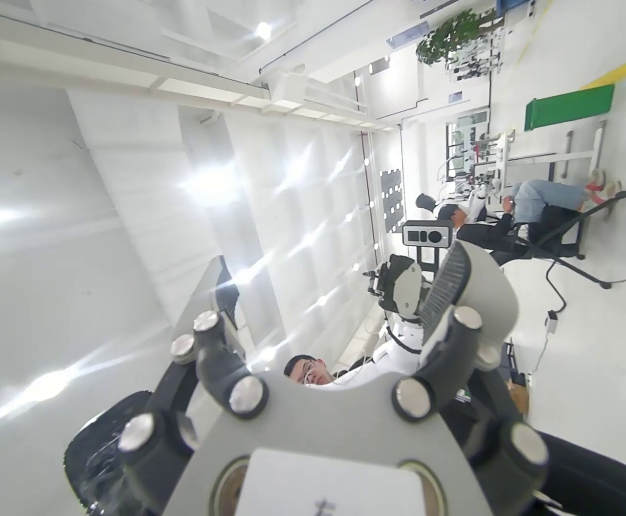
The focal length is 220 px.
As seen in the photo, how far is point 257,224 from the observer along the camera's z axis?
18.396 ft

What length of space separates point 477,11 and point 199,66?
217.95 inches

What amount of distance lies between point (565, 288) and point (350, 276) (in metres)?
5.490

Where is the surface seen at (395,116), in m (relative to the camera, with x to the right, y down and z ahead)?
(2.057, -4.024, 6.969)

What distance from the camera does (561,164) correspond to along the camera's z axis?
224.9 cm

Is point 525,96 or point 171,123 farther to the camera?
point 171,123

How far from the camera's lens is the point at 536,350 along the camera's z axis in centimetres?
312.6

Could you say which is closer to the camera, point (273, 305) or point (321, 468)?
point (321, 468)

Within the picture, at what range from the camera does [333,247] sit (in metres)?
7.061

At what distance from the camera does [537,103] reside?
176.6cm

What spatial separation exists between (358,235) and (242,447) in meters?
7.656

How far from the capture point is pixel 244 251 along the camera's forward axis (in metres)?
5.684

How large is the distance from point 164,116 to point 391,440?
6.964 metres

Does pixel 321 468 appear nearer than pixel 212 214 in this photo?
Yes

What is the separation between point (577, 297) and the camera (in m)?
2.049

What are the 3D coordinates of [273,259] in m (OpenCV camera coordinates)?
(-1.556, 0.492, 5.845)

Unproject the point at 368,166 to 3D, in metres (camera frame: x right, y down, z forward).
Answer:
(1.345, -2.695, 7.875)

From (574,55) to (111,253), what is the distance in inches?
304.70

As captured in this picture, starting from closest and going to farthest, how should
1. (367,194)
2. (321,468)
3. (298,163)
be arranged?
(321,468)
(298,163)
(367,194)

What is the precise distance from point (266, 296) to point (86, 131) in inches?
200.53

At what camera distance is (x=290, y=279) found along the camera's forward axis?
610.2 cm

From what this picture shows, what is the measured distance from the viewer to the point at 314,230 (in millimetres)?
6616

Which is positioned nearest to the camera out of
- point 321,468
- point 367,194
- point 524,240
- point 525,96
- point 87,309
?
point 321,468
